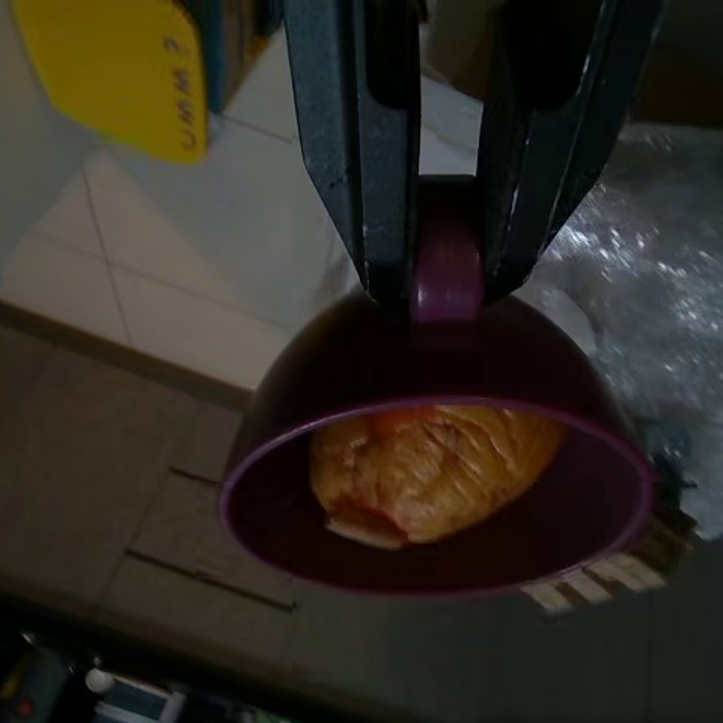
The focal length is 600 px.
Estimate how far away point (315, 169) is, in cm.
7.3
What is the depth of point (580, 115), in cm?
6.8
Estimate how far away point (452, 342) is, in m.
0.098
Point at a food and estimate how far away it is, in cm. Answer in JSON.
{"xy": [404, 478], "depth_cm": 13.6}
